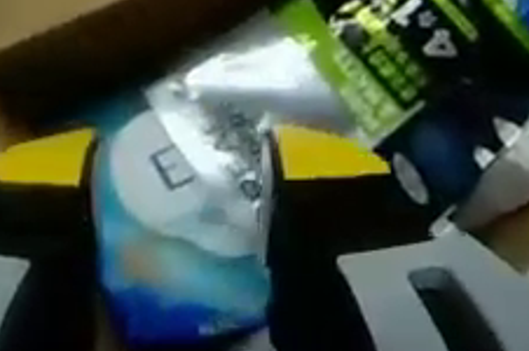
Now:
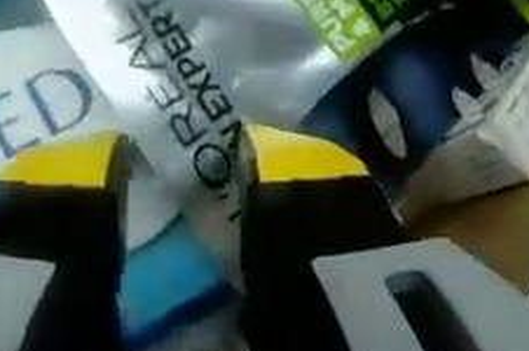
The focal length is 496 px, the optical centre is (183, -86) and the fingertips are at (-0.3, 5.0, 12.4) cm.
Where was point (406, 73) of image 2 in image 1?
[427, 140]
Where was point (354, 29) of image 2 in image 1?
[381, 112]
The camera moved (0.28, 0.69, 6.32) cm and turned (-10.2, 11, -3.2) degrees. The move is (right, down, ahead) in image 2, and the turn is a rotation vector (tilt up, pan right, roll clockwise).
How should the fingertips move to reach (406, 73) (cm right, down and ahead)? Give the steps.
In image 1: (427, 140)
Lens distortion: too large to triangulate
Estimated depth ≈ 13.7 cm
Right of the camera ≈ 6.9 cm
Down from the camera ≈ 4.9 cm
Offset = (right, down, depth) − fingertips = (6.9, 4.9, 13.7) − (-0.3, 5.0, 12.4) = (7.2, -0.1, 1.3) cm
If I closed now, would that point be between the fingertips? no
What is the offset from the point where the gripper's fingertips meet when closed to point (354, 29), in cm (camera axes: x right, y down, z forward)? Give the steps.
In image 1: (381, 112)
Lens distortion: too large to triangulate
Estimated depth ≈ 14.1 cm
Right of the camera ≈ 5.2 cm
Down from the camera ≈ 3.5 cm
Offset = (right, down, depth) − fingertips = (5.2, 3.5, 14.1) − (-0.3, 5.0, 12.4) = (5.5, -1.5, 1.7) cm
If I closed now, would that point be between the fingertips? no
